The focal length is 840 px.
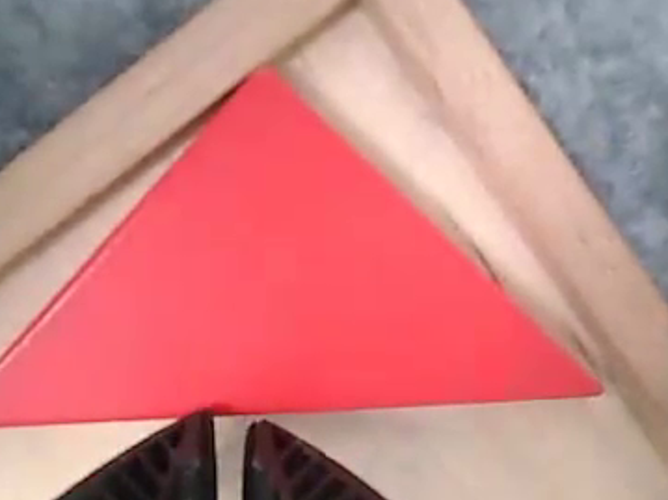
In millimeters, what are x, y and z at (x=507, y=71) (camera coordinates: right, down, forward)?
(24, -25, 123)

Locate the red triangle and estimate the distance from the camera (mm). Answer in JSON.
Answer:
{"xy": [267, 283], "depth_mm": 123}

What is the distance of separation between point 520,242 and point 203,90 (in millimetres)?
52

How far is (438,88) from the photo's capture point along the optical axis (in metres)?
0.121

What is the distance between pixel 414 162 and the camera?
0.128m

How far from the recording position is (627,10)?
131mm

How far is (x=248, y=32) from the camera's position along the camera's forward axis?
4.67 inches

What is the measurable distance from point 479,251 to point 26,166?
68 mm

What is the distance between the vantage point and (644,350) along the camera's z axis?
0.422 ft

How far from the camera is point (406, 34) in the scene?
0.120 meters

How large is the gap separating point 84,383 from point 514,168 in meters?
0.070

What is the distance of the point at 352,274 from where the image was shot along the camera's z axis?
12.5 centimetres

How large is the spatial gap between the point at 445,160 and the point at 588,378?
39 mm

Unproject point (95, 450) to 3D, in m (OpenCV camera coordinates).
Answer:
(-0.037, 0.031, 0.128)

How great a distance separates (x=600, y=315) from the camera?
0.418ft
